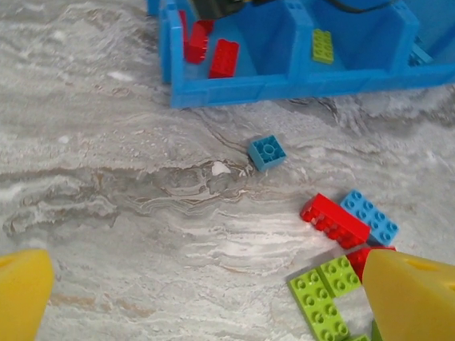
Would you agree or disagree that, from the camera's view, the long green brick seen at column 328, row 327 is not on the gripper's left?
Answer:
agree
From the camera's view, if a tape measure were pulled out from the gripper to reach the blue brick seen at column 385, row 229, which way would it extend, right or left?
Answer:
right
Which way should the gripper drift, left or right, to bump into the blue brick seen at column 385, row 229?
Answer:
right
